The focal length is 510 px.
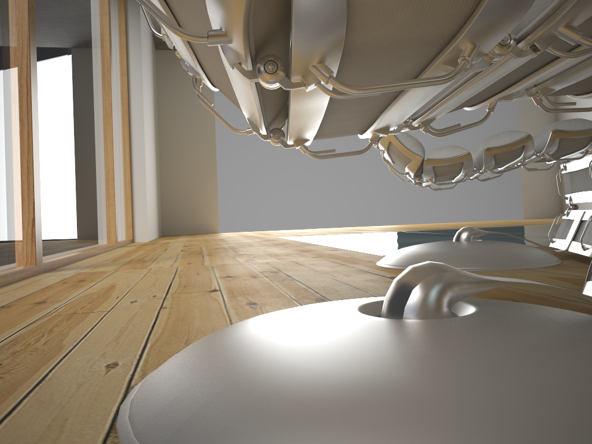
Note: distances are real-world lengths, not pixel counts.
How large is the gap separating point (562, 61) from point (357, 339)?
12.7 inches

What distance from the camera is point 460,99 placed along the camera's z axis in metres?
0.53

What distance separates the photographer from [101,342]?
0.70m

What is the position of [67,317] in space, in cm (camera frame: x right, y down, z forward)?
(-40, 19, 90)

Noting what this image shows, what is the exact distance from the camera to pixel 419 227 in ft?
18.7

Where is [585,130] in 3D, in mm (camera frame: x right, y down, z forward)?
(721, -189, 1277)

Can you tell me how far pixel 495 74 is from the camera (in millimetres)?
427

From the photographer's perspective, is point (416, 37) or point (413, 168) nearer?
point (416, 37)

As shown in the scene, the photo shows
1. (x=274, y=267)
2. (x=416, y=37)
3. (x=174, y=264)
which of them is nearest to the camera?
(x=416, y=37)

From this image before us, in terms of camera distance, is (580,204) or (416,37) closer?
(416,37)

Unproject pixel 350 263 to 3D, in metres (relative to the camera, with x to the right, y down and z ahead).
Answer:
(0.18, 0.19, 1.69)

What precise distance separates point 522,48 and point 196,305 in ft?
2.52

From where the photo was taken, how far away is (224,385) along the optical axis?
370 millimetres

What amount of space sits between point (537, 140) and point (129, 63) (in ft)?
13.2

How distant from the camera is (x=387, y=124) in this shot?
0.59 meters

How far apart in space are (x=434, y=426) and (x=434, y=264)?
0.71 feet

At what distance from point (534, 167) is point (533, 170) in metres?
6.71

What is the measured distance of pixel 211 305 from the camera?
0.97 m

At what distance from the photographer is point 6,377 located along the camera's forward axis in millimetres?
548

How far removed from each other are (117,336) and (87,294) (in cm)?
52

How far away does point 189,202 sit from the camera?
6.77m

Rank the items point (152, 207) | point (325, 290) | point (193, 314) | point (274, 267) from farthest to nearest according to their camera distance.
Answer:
point (152, 207) → point (274, 267) → point (325, 290) → point (193, 314)

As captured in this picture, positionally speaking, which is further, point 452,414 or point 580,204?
point 580,204
